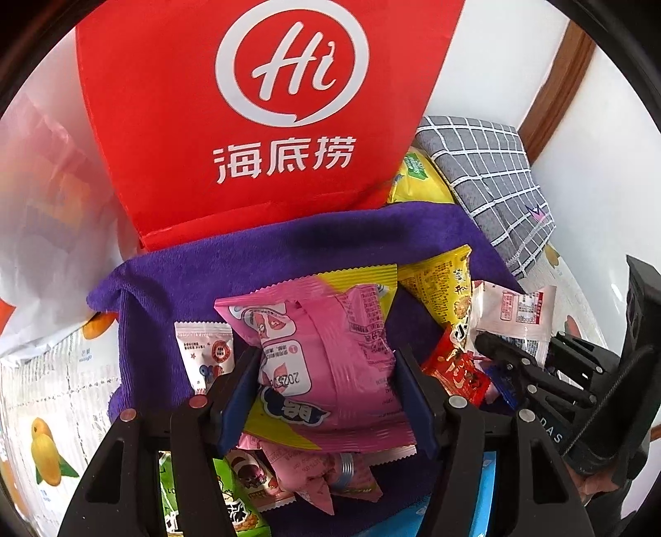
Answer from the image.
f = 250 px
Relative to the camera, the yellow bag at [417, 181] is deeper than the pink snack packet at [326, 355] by fourteen centimetres.
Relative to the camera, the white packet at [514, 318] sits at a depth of fifteen centimetres.
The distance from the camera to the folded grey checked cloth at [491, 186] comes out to twenty-eight centimetres.
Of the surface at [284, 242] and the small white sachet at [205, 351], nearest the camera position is the small white sachet at [205, 351].
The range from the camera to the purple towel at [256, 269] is nineteen centimetres.
